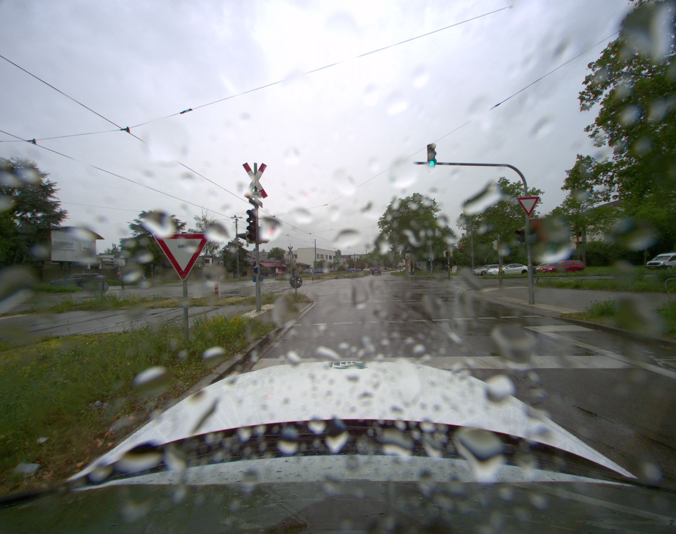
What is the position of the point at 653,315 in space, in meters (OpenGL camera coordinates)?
(7.24, -1.16, -5.89)

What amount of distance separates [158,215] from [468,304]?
84339 mm

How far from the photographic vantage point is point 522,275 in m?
24.2

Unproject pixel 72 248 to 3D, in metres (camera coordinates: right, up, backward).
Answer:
(-45.31, 2.83, -42.37)

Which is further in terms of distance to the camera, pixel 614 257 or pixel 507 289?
pixel 614 257

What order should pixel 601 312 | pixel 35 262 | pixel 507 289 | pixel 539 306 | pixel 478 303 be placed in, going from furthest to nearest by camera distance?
1. pixel 35 262
2. pixel 507 289
3. pixel 478 303
4. pixel 539 306
5. pixel 601 312

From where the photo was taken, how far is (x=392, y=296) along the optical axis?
12701mm

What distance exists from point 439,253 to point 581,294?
164 feet

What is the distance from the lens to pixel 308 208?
9480 millimetres

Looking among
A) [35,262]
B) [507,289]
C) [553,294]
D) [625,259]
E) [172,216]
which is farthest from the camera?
[172,216]

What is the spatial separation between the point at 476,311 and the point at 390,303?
3233 millimetres

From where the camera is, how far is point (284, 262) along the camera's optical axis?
68960 millimetres

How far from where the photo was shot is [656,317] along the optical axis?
17.3 ft

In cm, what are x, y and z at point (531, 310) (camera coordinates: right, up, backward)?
(618, -144, -828)

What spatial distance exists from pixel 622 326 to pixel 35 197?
5822cm

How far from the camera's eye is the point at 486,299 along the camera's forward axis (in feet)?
35.5

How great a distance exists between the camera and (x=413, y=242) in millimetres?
52964

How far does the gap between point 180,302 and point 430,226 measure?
44.2 m

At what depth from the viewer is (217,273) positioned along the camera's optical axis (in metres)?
53.2

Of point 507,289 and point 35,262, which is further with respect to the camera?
point 35,262

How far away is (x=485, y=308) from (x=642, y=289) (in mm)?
7582

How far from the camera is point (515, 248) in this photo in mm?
52115

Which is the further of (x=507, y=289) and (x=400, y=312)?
(x=507, y=289)
